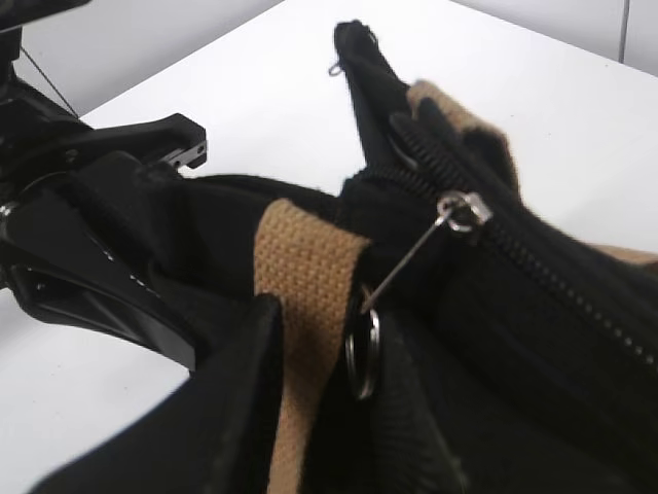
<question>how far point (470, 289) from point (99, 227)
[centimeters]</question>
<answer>10.9 cm</answer>
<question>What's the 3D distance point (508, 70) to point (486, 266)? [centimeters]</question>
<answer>Roughly 41.8 cm.</answer>
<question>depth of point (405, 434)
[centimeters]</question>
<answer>7.9 cm.</answer>
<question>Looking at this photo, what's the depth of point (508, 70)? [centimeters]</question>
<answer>Estimated at 46.0 cm.</answer>
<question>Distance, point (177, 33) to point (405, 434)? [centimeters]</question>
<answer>About 61.7 cm, straight-line.</answer>
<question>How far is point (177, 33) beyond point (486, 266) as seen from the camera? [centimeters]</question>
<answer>Close to 51.0 cm.</answer>
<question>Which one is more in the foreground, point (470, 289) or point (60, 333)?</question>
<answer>Point (470, 289), it seems.</answer>
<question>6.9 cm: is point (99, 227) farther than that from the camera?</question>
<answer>yes</answer>
